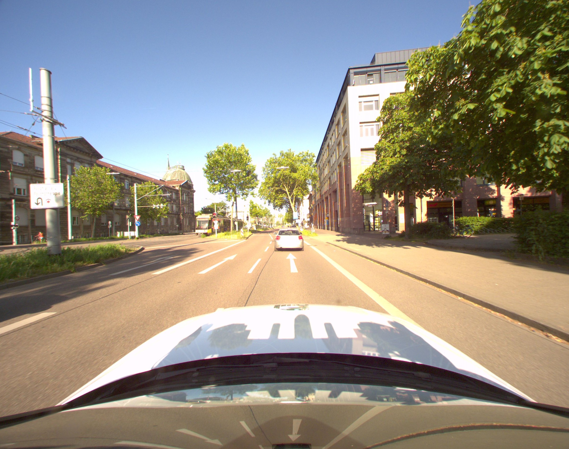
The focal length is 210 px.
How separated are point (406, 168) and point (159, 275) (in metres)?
13.7

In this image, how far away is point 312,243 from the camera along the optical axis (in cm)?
1789

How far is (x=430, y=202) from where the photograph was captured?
92.5ft

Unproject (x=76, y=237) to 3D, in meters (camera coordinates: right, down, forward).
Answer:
(-35.76, 2.37, 35.91)

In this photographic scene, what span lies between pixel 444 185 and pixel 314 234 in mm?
16998

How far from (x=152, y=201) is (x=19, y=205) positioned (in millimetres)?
18441

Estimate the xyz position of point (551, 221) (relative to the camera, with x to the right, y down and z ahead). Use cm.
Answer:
(755, -4, 610)

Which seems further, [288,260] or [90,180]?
[90,180]

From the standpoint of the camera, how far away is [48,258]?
24.3 feet

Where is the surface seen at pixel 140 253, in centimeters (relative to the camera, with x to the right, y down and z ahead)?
(-876, 177, 1262)

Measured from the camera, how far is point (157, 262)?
9.27 metres

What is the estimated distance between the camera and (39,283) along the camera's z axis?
19.7 feet

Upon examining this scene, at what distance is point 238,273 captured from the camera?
22.2 ft

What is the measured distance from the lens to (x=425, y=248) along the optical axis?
1080 centimetres

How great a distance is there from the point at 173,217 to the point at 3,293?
250ft

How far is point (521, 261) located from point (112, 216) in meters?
63.4

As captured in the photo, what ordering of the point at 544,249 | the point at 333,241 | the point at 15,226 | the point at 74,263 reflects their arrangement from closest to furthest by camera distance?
the point at 544,249
the point at 74,263
the point at 333,241
the point at 15,226

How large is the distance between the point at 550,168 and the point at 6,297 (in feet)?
47.1

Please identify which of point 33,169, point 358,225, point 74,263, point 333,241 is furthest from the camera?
point 33,169

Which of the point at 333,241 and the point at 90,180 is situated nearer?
the point at 333,241

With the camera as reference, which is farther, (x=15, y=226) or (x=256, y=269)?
(x=15, y=226)

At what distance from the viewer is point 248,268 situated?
7601mm

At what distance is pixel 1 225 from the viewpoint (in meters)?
30.2
